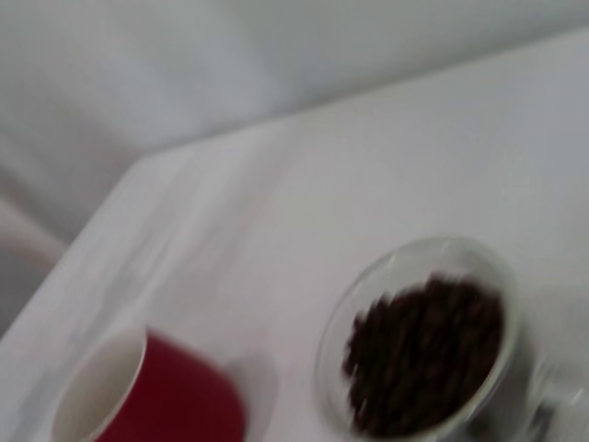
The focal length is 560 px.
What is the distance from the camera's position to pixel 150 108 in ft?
2.398

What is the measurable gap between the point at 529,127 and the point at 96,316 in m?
0.464

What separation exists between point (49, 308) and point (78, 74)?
308 millimetres

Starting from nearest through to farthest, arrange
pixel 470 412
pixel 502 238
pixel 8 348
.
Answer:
pixel 470 412 → pixel 502 238 → pixel 8 348

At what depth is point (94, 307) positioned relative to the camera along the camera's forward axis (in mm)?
613

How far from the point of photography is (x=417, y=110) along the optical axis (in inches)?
16.96

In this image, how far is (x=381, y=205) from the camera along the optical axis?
38.5 centimetres

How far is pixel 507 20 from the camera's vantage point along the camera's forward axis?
0.399 m

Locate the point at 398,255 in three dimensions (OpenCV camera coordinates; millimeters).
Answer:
(43, 15, 248)

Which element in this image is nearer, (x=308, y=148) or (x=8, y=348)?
(x=308, y=148)

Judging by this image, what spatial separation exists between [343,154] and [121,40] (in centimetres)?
33.2

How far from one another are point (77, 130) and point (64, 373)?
467 mm

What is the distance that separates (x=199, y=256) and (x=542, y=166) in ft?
1.031

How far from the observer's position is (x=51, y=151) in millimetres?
1022

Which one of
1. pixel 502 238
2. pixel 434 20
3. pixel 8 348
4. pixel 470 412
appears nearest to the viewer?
pixel 470 412

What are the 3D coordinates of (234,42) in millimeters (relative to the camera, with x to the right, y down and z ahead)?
(-66, -177, 552)

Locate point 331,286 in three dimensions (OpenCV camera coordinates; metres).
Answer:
(0.020, 0.043, 0.367)

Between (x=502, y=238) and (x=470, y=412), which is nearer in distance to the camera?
(x=470, y=412)

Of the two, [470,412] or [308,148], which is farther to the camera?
[308,148]

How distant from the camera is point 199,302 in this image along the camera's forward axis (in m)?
0.468

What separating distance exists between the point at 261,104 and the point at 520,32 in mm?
292

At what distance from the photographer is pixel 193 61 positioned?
1.996 ft

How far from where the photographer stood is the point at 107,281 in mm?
635
